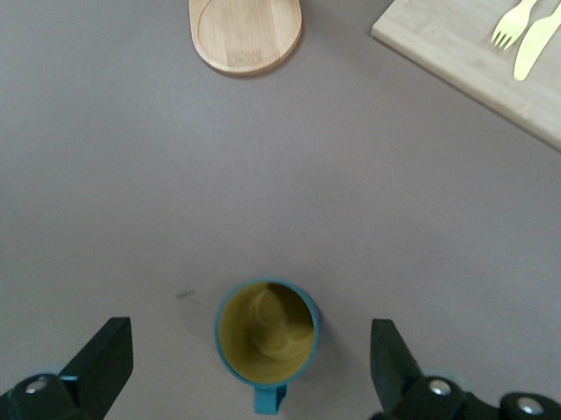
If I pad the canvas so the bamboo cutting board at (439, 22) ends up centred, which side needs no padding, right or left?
Left
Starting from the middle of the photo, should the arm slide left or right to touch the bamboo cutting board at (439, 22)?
Right
